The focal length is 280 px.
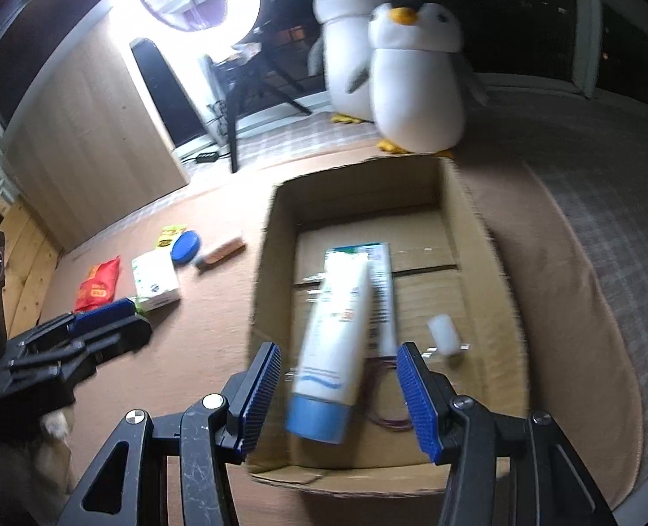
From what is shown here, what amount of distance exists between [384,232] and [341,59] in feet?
0.942

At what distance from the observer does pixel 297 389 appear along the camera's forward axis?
17.9cm

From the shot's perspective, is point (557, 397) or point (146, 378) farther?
point (146, 378)

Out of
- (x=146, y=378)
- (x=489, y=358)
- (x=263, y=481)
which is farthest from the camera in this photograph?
(x=146, y=378)

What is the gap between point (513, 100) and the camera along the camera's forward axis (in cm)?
38.2

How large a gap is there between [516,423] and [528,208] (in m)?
0.265

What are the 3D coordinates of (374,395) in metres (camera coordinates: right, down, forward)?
(0.037, 0.098, 0.186)

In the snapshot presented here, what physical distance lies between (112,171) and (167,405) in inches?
19.24

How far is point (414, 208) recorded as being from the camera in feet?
0.901

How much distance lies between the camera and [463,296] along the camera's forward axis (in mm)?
208

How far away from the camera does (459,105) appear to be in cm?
26.7

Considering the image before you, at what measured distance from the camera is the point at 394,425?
0.556ft

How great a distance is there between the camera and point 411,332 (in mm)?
206

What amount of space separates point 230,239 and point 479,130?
0.386 metres

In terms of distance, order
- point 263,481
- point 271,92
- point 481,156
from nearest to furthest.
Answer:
point 263,481 → point 481,156 → point 271,92

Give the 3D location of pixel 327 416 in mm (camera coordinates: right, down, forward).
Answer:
(1, 102, 165)

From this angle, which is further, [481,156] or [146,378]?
[481,156]

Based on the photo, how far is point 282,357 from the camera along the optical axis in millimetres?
215

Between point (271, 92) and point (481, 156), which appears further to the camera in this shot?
point (271, 92)

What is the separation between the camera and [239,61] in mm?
350

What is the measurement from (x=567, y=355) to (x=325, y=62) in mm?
506

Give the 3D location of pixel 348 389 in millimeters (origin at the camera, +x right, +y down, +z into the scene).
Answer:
(16, 86, 174)

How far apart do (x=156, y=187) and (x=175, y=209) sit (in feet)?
0.353
